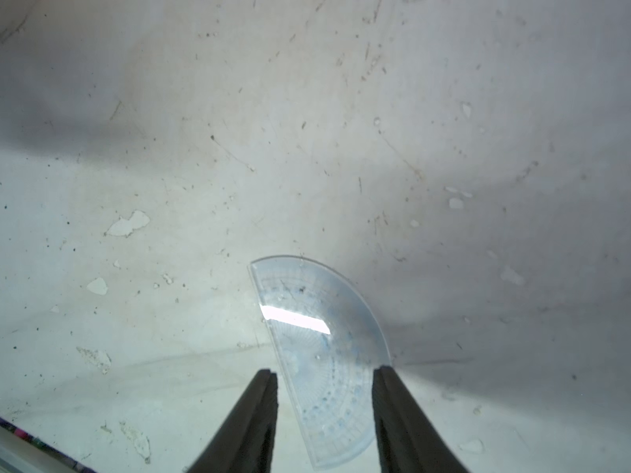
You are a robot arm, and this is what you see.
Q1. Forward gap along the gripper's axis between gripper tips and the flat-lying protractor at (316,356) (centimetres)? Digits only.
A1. 3.2

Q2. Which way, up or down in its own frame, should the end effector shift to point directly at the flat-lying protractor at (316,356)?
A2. down

